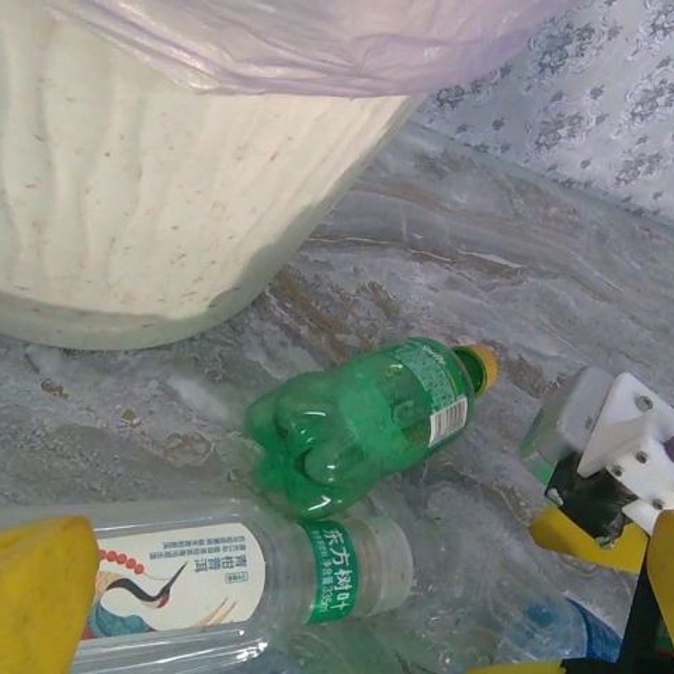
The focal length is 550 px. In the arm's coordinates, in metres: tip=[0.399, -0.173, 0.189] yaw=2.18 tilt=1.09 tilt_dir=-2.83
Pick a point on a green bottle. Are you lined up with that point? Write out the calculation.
Green bottle: at (337, 428)
Going straight down, the gripper lands at: (199, 609)
Gap right in the image ~ 0.045 m
Gap up in the image ~ 0.071 m
Image right, in the arm's axes = (cos(yaw), sin(yaw)) = (cos(2.18), sin(2.18)) = (-0.572, 0.820)
Image up, in the arm's axes = (-sin(yaw), cos(yaw)) = (-0.820, -0.572)
Move = gap right * image right + gap up * image up = 0.045 * (-0.572, 0.820) + 0.071 * (-0.820, -0.572) = (-0.084, -0.004) m
Goal = tip + move = (0.399, -0.173) + (-0.084, -0.004) = (0.315, -0.177) m
Distance to move = sqrt((-0.084)**2 + (-0.004)**2) = 0.084 m
Lined up (within 0.02 m)? 0.084 >= 0.02, so no
